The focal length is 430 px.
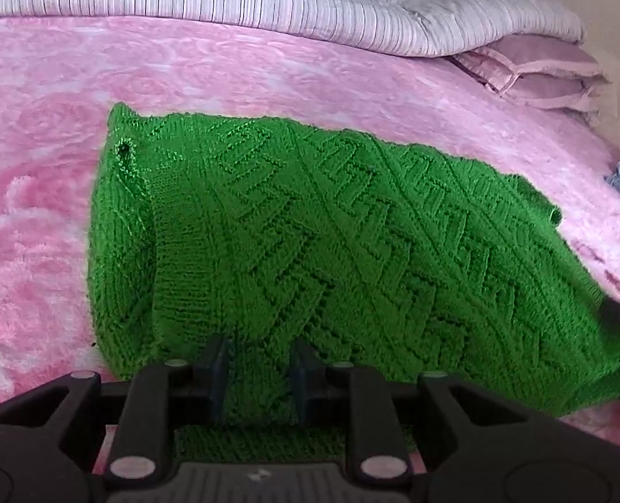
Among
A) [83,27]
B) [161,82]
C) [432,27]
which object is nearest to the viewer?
[161,82]

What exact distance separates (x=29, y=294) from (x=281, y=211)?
14.0cm

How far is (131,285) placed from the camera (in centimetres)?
17.3

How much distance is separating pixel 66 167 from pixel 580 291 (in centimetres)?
36.9

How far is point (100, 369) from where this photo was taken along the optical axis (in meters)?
0.15

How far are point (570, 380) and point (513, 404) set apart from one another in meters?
0.16

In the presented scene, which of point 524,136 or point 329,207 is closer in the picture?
point 329,207

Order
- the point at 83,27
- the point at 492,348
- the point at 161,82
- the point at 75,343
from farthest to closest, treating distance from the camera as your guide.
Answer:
the point at 83,27
the point at 161,82
the point at 492,348
the point at 75,343

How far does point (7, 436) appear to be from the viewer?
5.6 cm

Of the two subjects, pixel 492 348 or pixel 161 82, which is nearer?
pixel 492 348

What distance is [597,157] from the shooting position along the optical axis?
0.80 meters

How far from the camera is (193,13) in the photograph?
0.65m

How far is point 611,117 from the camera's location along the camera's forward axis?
3.163 ft

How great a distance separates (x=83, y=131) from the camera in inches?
11.66

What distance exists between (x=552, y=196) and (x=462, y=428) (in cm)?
51.8

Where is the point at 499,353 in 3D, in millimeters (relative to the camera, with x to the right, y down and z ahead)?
(95, 50, 196)

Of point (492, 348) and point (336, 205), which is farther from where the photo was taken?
point (336, 205)

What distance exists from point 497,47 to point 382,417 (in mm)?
1059

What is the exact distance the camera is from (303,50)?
670 millimetres

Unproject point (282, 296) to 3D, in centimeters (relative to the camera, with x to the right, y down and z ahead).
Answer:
(-1.2, 2.0, 19.0)

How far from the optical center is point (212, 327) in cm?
16.5

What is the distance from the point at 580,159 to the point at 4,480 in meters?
0.94

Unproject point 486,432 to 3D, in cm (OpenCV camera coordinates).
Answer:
(3.3, 3.2, 6.9)
